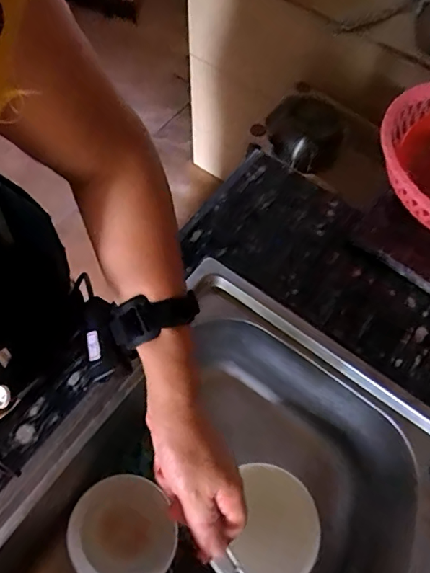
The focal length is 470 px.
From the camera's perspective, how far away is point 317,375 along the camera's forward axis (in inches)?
22.10

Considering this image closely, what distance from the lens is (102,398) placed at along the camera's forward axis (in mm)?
498

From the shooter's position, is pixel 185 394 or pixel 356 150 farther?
pixel 356 150

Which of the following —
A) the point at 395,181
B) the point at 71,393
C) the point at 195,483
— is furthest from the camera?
the point at 395,181

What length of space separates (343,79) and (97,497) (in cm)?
90.0

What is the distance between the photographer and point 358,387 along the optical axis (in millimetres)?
542

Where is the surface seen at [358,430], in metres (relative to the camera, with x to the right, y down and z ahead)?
(0.177, 0.180, 0.591)

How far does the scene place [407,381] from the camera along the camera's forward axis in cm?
53.9

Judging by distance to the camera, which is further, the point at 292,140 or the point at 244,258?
the point at 292,140

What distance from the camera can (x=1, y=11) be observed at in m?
0.204

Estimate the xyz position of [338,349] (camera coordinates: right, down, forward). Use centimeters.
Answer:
(14.1, 7.3, 54.8)

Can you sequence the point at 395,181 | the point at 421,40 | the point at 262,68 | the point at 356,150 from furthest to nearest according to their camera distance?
the point at 262,68 > the point at 356,150 > the point at 421,40 > the point at 395,181

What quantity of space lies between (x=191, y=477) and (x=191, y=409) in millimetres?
49

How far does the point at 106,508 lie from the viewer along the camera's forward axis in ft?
1.890

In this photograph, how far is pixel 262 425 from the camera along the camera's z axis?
70.4 cm

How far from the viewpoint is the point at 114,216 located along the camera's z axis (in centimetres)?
36.0

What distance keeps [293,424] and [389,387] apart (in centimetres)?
19.0

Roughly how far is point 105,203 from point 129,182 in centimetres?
2.6

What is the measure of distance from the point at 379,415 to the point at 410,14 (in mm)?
709

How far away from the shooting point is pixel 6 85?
206 mm

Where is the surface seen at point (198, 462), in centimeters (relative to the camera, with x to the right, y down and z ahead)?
(-1.3, 13.4, 35.5)

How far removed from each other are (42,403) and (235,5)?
92.2cm

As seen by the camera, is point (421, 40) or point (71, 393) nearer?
point (71, 393)
